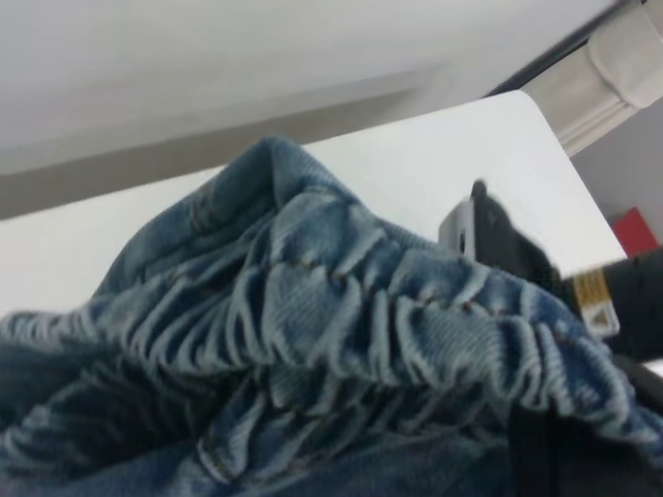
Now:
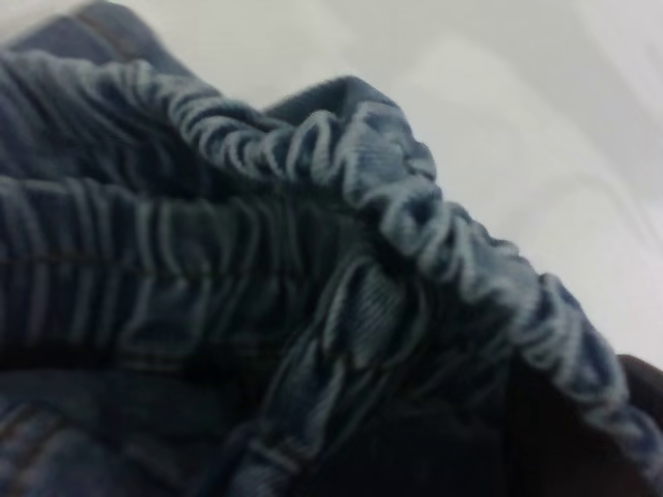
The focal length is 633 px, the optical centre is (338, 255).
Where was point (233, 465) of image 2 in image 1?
on the gripper
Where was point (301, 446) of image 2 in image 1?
on the gripper
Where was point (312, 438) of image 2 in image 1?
on the gripper
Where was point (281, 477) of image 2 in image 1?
on the gripper
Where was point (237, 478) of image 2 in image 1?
on the gripper
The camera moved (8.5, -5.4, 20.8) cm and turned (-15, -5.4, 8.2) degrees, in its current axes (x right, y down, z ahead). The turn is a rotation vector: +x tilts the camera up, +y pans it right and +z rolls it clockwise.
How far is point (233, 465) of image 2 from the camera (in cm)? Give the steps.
Same point in image 1: it moves with the camera, so can't triangulate
Depth ≈ 8.5 cm
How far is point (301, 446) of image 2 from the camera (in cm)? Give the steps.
Same point in image 1: it moves with the camera, so can't triangulate
Depth ≈ 9.0 cm
